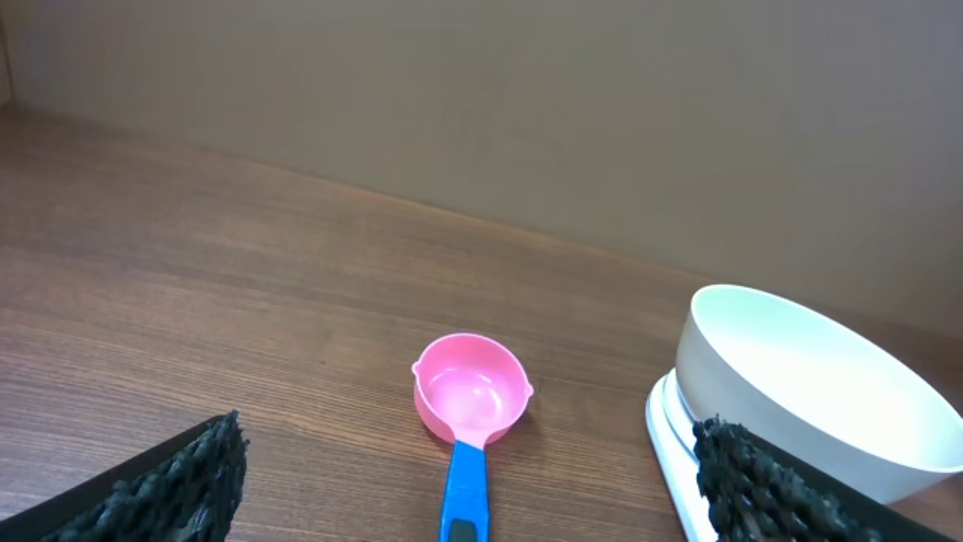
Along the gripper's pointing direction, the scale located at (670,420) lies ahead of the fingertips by 19cm.
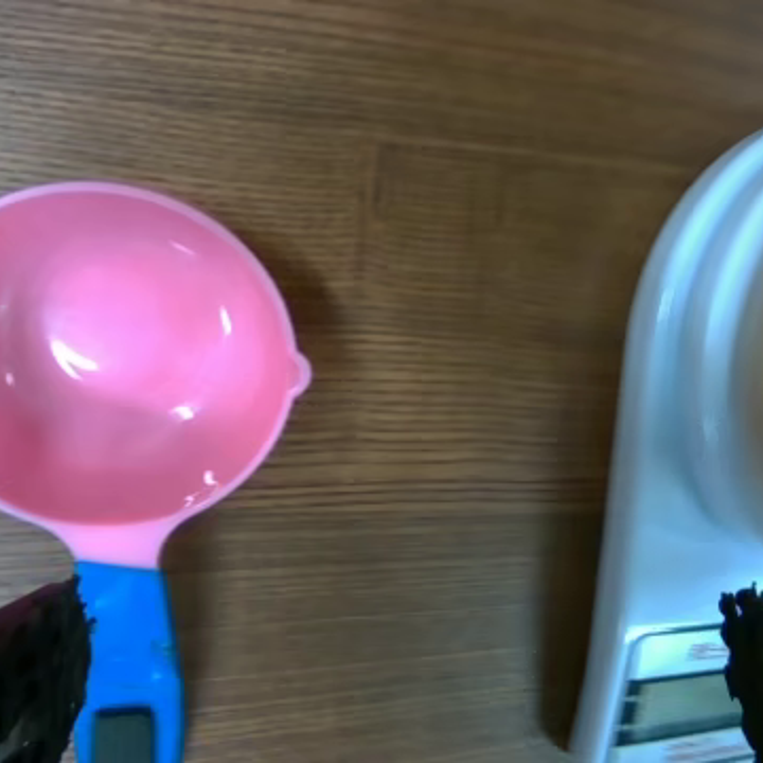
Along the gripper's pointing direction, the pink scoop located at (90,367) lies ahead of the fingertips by 8cm.
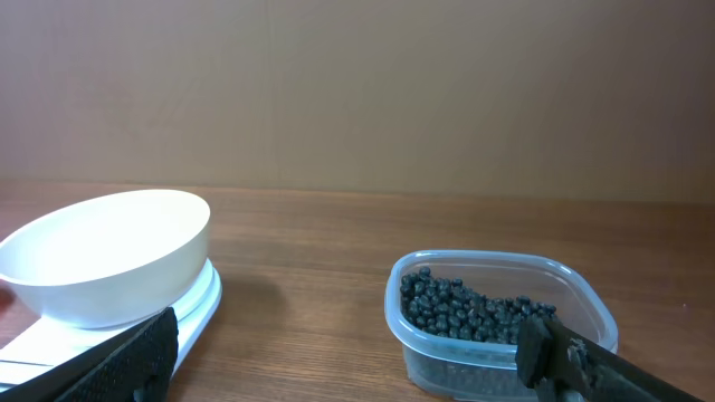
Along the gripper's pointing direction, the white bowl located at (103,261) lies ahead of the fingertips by 24cm.
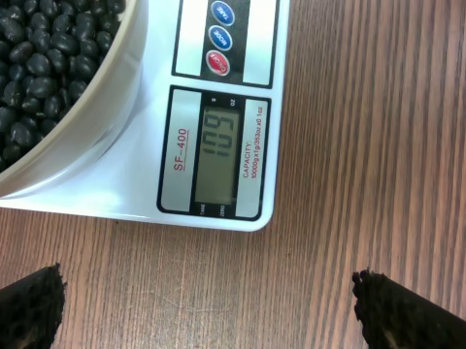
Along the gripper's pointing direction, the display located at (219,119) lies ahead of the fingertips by 9cm.
